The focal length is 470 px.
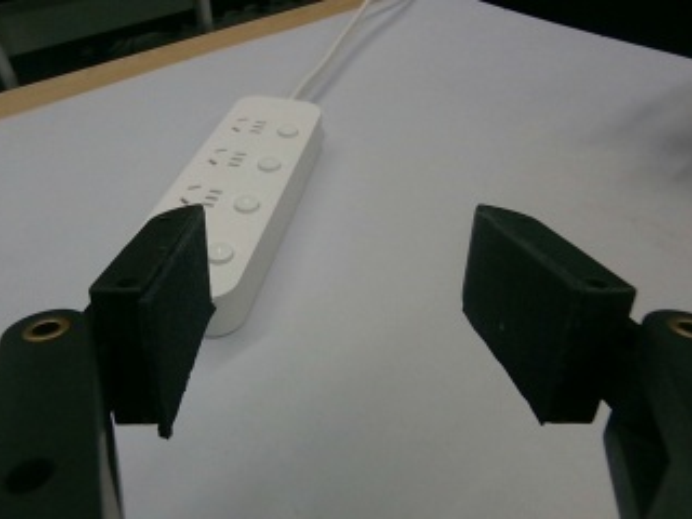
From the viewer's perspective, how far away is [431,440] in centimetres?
21.4

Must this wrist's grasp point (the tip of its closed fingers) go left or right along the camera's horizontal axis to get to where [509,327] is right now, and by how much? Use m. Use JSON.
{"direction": "right", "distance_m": 0.032}

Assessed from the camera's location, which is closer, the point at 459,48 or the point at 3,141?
the point at 3,141

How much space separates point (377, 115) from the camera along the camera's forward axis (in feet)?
1.375

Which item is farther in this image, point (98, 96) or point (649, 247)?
point (98, 96)

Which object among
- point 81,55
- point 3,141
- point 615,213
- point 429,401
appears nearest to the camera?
point 429,401

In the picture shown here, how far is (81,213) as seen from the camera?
0.305m

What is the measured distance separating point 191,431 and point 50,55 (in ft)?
7.529

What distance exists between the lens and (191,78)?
1.497 ft

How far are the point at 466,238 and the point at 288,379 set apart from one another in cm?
15.1

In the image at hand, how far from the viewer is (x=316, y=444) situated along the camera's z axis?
208 mm

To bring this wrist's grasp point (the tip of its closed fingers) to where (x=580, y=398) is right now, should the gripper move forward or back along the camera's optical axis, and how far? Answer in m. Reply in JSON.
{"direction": "back", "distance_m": 0.027}

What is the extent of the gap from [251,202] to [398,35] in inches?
15.18

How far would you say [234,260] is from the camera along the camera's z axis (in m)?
0.239

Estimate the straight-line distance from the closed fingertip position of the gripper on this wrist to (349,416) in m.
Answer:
0.128

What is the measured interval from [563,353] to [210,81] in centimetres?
45.4

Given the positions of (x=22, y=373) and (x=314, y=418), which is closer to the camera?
(x=22, y=373)

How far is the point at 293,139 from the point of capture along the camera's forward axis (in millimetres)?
326

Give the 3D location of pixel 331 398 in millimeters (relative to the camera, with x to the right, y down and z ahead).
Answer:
(-7, 67, 224)

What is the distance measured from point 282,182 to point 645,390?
24.3 centimetres

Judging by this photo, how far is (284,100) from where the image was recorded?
1.192 feet

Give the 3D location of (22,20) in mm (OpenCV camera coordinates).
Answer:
(-1120, -830, 1523)

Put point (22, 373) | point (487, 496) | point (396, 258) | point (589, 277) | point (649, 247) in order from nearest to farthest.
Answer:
point (22, 373), point (589, 277), point (487, 496), point (396, 258), point (649, 247)

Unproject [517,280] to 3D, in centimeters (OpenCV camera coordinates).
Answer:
(3.3, 0.4, 9.3)

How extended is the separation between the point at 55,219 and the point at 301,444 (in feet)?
0.744

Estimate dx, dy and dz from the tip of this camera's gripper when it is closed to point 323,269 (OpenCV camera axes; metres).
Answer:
(-0.014, 0.004, 0.172)

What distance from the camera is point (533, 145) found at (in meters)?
0.395
